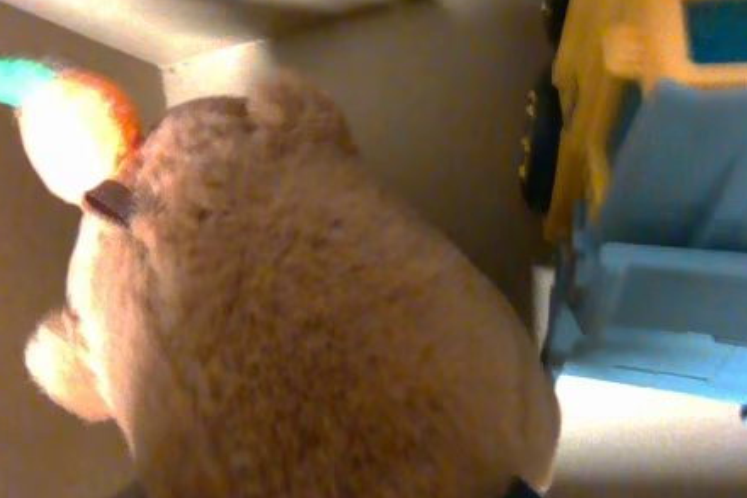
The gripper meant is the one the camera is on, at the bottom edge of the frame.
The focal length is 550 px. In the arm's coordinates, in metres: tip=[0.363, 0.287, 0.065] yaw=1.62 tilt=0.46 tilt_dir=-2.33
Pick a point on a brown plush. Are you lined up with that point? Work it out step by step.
Brown plush: at (294, 345)
Going straight down, the gripper lands at: (328, 487)
Error right in the picture ≈ 0.001 m
Error up in the picture ≈ 0.029 m
Picture right, in the arm's axes = (cos(yaw), sin(yaw)) = (cos(1.62), sin(1.62)) = (-0.049, 0.999)
Picture up, in the arm's axes = (-sin(yaw), cos(yaw)) = (-0.999, -0.049)
Move = error right · picture right + error up · picture up = 0.001 · (-0.049, 0.999) + 0.029 · (-0.999, -0.049) = (-0.029, 0.000) m
Goal = tip + move = (0.363, 0.287) + (-0.029, 0.000) = (0.334, 0.287) m
Length of the move = √((-0.029)² + 0.000²) = 0.029 m
Lined up (within 0.02 m)? 0.029 ≥ 0.02, so no
